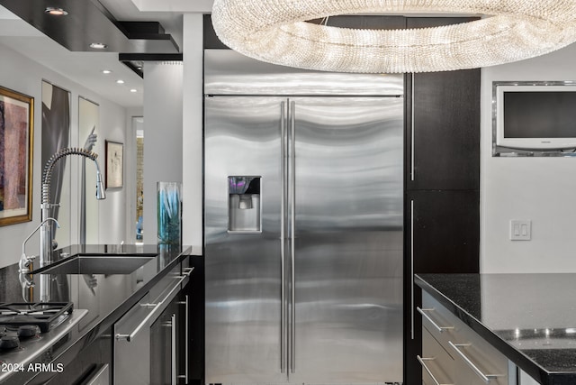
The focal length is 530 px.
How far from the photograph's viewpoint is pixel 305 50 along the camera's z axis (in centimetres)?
181

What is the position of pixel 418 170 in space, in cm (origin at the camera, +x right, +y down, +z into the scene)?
(81, -13, 332)

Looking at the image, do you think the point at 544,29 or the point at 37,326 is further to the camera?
the point at 544,29

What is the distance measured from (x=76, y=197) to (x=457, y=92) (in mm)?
4289

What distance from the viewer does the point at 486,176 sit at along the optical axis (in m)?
3.35

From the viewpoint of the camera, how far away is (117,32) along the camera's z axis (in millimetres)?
3289

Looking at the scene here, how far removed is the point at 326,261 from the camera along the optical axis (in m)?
3.29

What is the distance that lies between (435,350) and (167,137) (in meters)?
2.68

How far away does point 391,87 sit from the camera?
330 centimetres

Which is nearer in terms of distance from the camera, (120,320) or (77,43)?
(120,320)

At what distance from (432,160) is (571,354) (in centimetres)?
216

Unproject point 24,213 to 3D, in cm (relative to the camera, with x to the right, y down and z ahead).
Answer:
(-227, 18, 461)

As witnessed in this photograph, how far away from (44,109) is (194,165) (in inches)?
98.7

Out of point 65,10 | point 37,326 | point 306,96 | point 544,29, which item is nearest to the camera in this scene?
point 37,326

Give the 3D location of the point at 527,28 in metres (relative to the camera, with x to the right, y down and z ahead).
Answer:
(0.74, -0.51, 1.65)

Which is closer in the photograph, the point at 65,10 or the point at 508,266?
the point at 65,10

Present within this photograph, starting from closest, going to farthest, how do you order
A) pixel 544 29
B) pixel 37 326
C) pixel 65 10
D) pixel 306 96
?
pixel 37 326 < pixel 544 29 < pixel 65 10 < pixel 306 96

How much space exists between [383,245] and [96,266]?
5.50 ft

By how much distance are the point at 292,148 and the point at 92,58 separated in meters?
2.42

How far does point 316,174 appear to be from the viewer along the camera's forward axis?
3.28 metres

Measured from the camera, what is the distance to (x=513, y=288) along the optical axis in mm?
2047

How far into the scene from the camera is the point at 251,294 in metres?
3.28

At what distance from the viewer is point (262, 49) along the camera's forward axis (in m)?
1.71
